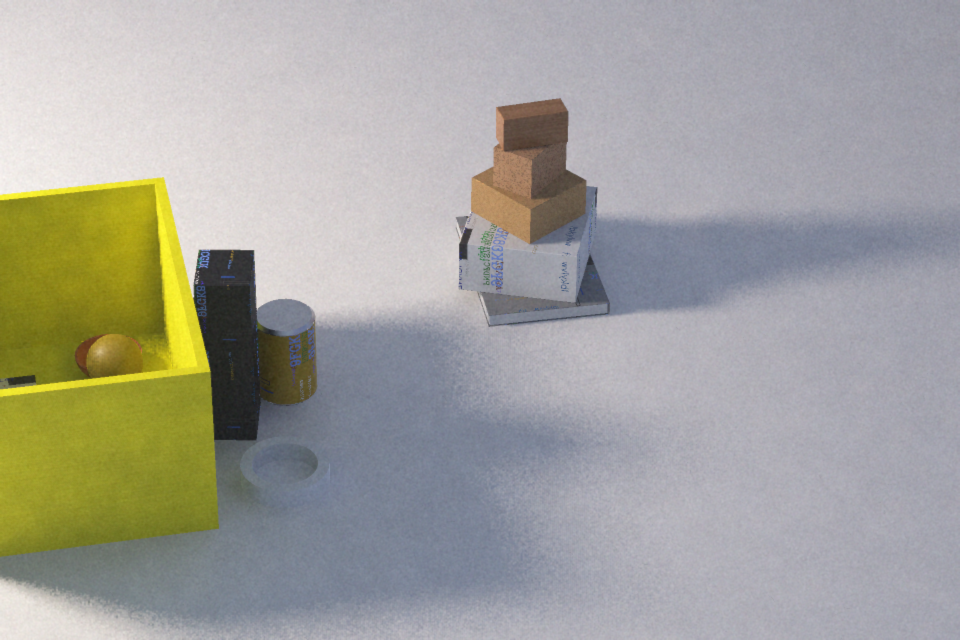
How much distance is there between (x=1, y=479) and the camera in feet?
10.389

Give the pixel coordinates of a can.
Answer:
[287,352]

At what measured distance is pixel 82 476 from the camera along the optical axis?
3.188 m

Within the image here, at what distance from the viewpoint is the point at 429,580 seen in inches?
126.03

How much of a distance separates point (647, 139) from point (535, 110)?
1.430 ft

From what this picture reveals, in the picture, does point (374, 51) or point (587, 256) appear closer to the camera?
point (587, 256)

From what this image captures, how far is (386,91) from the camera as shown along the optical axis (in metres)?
4.057

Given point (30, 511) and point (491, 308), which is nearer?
point (30, 511)

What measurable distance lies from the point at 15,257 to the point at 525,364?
628 mm

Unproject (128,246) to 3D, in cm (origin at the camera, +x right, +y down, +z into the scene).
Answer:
(-42.3, -8.9, 349.3)

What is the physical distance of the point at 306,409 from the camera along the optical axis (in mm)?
3454

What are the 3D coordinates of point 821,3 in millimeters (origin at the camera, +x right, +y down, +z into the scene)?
(503, -467, 4275)

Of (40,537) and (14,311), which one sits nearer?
(40,537)

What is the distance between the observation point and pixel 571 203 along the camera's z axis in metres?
3.614

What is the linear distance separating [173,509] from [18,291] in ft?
1.357

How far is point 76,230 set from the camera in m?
3.464

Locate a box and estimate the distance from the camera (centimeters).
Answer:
[528,168], 355.5 centimeters

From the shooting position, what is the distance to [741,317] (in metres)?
3.618

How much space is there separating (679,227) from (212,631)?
3.176 feet
